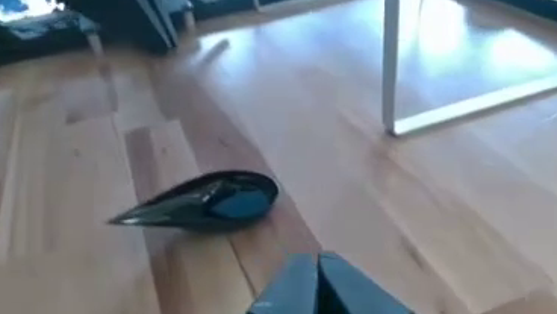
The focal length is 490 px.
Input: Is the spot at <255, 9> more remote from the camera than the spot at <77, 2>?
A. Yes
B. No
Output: A
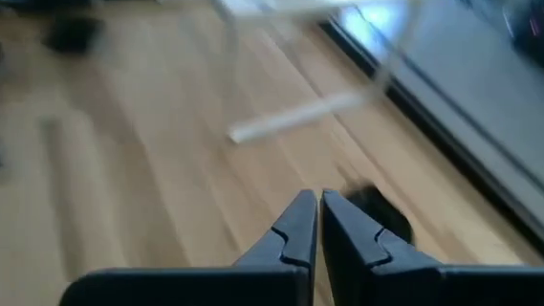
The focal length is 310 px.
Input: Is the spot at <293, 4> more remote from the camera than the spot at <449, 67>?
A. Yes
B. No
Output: B
